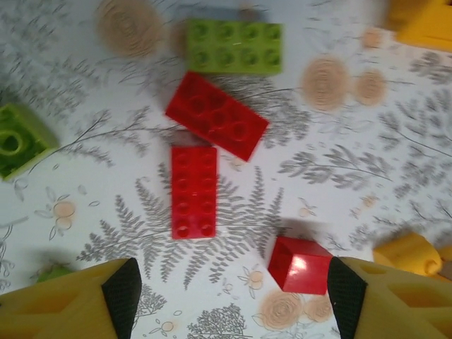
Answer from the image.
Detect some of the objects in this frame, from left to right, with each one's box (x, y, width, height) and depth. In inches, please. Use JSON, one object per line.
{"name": "green toy brick", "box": [0, 104, 59, 76], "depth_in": 6.1}
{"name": "red toy brick", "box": [165, 72, 103, 89], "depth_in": 7.0}
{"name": "red toy brick", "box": [172, 147, 46, 92], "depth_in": 7.2}
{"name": "green toy brick", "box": [187, 19, 95, 56], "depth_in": 6.8}
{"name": "red toy brick", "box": [268, 237, 65, 58], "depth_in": 7.9}
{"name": "yellow toy brick", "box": [373, 232, 69, 43], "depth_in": 9.4}
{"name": "yellow toy brick", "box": [385, 0, 67, 52], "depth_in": 7.1}

